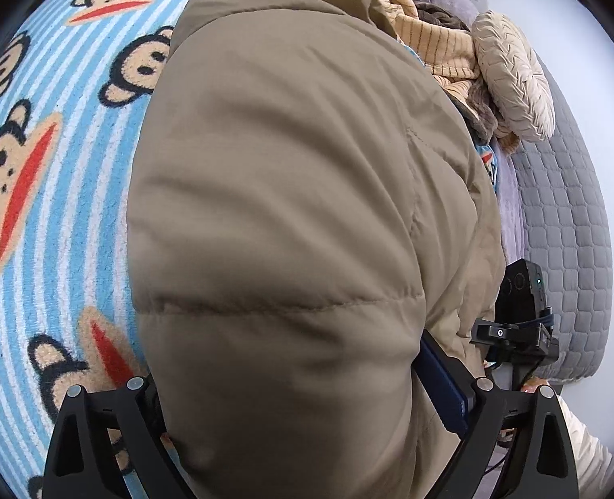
How far is the surface at x=280, y=236 from where the picture was taken (cm)? Tell me briefly.
Depth: 6 centimeters.
Camera distance of the padded tan jacket at x=287, y=235 (cm)? Tell me briefly.
Looks like 6 centimeters.
Give me the depth of the surface at x=363, y=104. Use cm. Answer in a sentence.
It's 7 centimeters away.
Work out how far the surface at x=358, y=191 is from the camera's viewpoint. Use cm. Answer in a sentence.
Its depth is about 7 centimeters.
What is the direct line distance between the surface at x=442, y=126 and the surface at x=280, y=236 (cm)? Answer in a sentence.
It comes to 10 centimeters.
Estimate depth: the surface at x=226, y=89. Use cm. Tell me briefly.
Close to 6 centimeters.
Tell me how far into the scene the surface at x=169, y=95 sits, measured from the camera. Use cm. Answer in a sentence.
I'd say 7 centimeters.
What's the distance to the surface at x=174, y=172 from the camera position (cm)? Tell me briefly.
6 centimeters, roughly.
